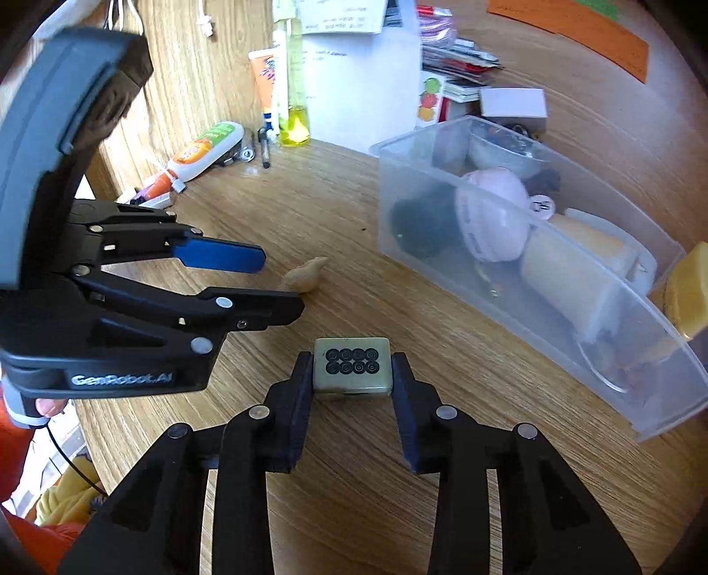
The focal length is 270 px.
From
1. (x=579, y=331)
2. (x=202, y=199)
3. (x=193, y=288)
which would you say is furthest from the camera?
(x=202, y=199)

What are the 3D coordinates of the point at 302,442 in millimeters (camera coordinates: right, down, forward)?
(-15, 47, 77)

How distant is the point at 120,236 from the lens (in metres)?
0.09

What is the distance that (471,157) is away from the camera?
23.7cm

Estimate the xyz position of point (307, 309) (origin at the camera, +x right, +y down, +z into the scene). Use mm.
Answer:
(-24, 9, 154)

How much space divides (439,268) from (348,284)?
5.5 centimetres

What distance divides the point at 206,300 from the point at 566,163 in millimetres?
277

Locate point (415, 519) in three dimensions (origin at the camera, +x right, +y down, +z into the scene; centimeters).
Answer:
(2.8, 9.7, 8.5)

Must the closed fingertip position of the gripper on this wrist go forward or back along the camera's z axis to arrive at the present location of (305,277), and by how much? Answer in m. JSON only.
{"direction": "forward", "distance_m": 0.024}

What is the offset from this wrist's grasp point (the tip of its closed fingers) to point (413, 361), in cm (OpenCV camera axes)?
(3.1, -0.2, 0.6)

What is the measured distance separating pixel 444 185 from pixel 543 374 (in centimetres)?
12.0

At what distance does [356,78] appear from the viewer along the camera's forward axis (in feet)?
0.75

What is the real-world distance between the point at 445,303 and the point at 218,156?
0.967 ft

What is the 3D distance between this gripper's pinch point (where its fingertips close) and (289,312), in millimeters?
42

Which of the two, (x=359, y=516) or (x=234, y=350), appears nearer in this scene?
(x=359, y=516)

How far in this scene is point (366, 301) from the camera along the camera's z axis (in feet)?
0.52

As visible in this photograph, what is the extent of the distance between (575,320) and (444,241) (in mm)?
83

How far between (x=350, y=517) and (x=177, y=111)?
1.331ft

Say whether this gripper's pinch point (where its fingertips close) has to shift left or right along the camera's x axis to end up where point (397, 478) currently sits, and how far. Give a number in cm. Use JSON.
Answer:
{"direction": "right", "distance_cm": 1.9}

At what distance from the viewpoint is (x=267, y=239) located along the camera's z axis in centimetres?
19.3

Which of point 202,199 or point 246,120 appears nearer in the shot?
point 202,199

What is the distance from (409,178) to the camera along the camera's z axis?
0.408 feet

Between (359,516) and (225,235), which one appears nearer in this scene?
(359,516)

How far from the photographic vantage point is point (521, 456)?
0.05 meters

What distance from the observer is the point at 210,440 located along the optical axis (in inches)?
2.61

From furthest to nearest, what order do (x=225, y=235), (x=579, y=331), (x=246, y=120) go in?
(x=246, y=120) → (x=225, y=235) → (x=579, y=331)

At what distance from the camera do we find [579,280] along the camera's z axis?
0.09 m
